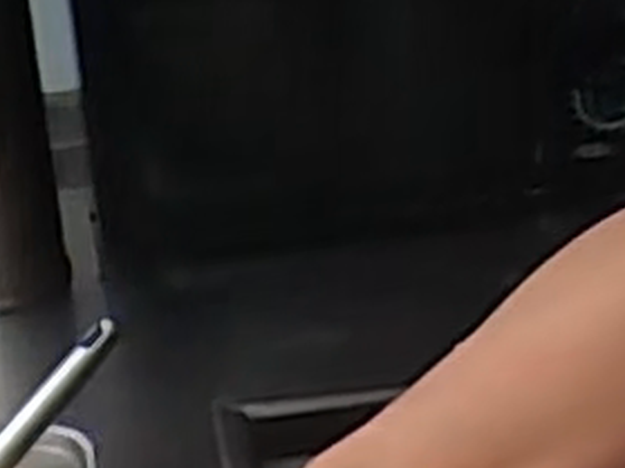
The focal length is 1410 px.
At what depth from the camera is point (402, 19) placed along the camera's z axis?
1.10 meters

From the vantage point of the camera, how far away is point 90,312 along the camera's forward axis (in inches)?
46.15

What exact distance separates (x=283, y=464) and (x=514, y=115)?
1.134ft

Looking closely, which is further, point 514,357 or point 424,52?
point 424,52

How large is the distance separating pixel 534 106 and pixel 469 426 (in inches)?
28.96

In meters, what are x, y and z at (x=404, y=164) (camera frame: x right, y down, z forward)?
(0.075, -0.057, 1.168)

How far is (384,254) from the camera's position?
1.19m

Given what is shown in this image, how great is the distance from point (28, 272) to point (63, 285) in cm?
4.2

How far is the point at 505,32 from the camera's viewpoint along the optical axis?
43.40 inches

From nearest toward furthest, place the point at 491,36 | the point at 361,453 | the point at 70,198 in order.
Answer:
the point at 361,453, the point at 491,36, the point at 70,198

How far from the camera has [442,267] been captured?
119.2 centimetres

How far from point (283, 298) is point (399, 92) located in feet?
0.66

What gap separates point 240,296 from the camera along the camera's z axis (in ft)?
3.90

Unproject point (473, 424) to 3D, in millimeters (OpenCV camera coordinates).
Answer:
(48, 57, 434)

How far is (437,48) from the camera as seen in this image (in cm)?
111.0

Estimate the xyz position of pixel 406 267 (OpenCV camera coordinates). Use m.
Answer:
(0.078, 0.028, 1.191)

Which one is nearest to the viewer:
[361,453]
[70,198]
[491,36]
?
[361,453]

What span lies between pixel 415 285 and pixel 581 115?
194 millimetres

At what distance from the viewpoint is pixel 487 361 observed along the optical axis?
0.45 metres

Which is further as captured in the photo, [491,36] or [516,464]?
[491,36]

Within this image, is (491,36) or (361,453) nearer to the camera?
(361,453)

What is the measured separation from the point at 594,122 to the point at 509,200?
0.09 meters

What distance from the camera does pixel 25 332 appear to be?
1.12 metres
